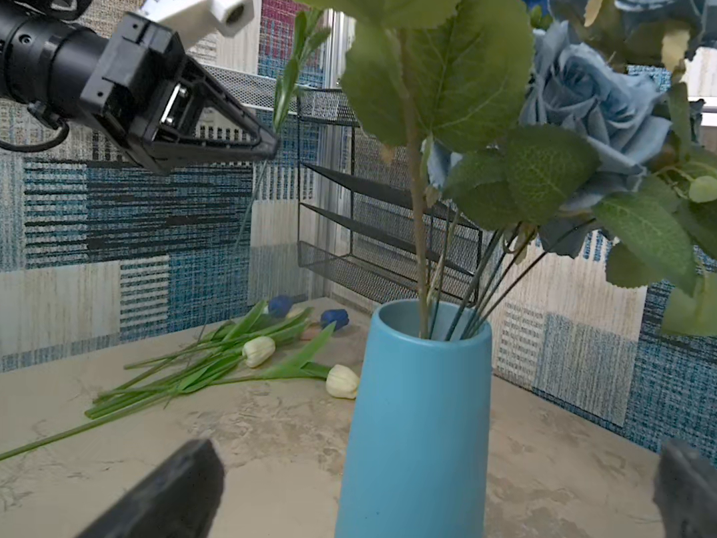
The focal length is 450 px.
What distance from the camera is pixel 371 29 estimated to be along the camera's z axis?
0.150 metres

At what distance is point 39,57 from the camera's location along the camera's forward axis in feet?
0.958

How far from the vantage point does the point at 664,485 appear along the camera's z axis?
0.088 metres

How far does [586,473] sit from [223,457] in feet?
1.250

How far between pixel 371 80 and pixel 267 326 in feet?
2.032

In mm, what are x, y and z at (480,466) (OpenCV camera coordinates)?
(71, 104, 262)

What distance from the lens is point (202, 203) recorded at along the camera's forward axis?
83.4 cm

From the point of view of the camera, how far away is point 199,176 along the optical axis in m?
0.818

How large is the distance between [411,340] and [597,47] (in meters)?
0.175

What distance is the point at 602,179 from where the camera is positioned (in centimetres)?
18.1

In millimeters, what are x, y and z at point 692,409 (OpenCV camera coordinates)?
(405, 161, 506)

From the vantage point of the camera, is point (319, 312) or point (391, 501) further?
point (319, 312)

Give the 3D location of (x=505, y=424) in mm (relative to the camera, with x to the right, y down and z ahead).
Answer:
(187, 180, 563)

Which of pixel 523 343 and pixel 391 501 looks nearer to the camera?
pixel 391 501

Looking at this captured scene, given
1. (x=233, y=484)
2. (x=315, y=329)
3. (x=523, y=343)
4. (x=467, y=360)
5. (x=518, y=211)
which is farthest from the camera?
(x=315, y=329)

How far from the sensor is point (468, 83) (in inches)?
6.51

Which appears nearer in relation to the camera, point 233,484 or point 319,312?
point 233,484

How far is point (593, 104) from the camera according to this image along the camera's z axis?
161mm

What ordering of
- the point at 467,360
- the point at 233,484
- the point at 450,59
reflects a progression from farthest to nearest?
the point at 233,484, the point at 467,360, the point at 450,59

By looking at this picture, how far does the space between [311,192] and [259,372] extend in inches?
15.98

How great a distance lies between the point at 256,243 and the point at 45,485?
498 mm

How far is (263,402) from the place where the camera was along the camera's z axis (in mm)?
607

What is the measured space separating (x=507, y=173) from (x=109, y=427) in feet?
1.745
